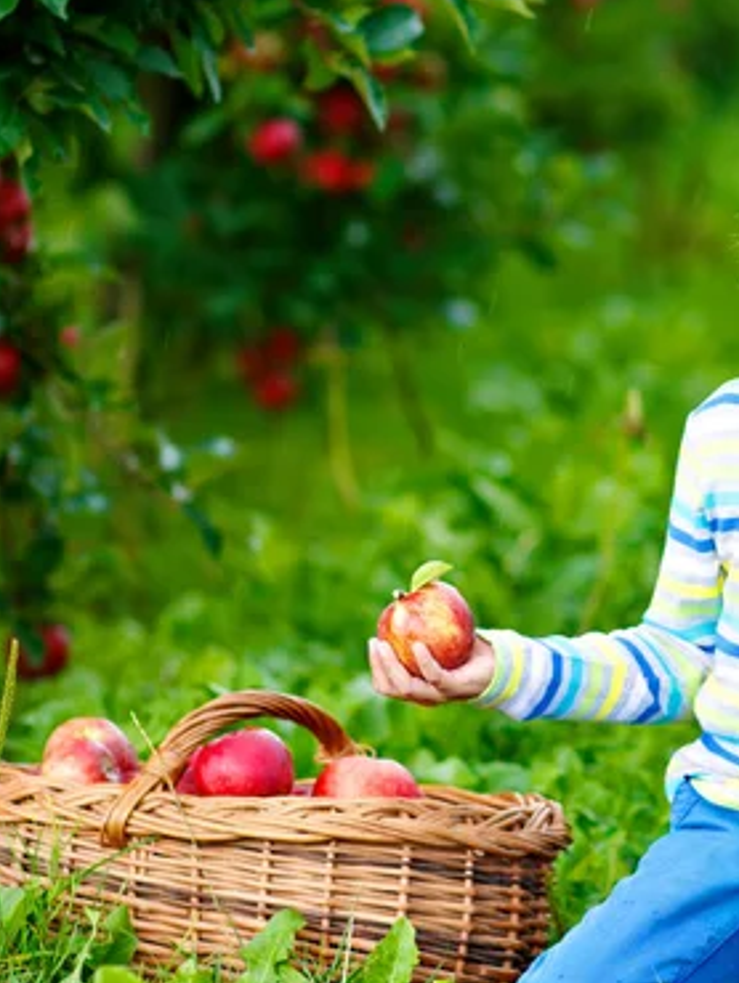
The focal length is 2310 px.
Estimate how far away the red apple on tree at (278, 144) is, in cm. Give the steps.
Edges: (247, 141), (302, 141)
True size ≈ 13.7 cm
Size in the image = 302 - 247 = 55 px
Distance from the camera = focal length × true size / size in the image = 2310 × 13.7 / 55 = 575.4 cm
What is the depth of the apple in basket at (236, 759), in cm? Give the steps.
Edges: (180, 777), (295, 776)
True size ≈ 14.6 cm
Size in the image = √((295 - 180)² + (777 - 776)²) = 115 px
Distance from the camera = focal length × true size / size in the image = 2310 × 14.6 / 115 = 293.3 cm
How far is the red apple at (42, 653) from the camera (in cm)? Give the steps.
Edges: (44, 623), (44, 680)
True size ≈ 10.0 cm
Size in the image = 680 - 623 = 57 px
Distance from the camera = focal length × true size / size in the image = 2310 × 10.0 / 57 = 405.3 cm
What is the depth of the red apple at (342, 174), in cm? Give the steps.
Edges: (305, 161), (368, 184)
True size ≈ 17.0 cm
Size in the image = √((368 - 305)² + (184 - 161)²) = 67 px
Distance from the camera = focal length × true size / size in the image = 2310 × 17.0 / 67 = 586.1 cm
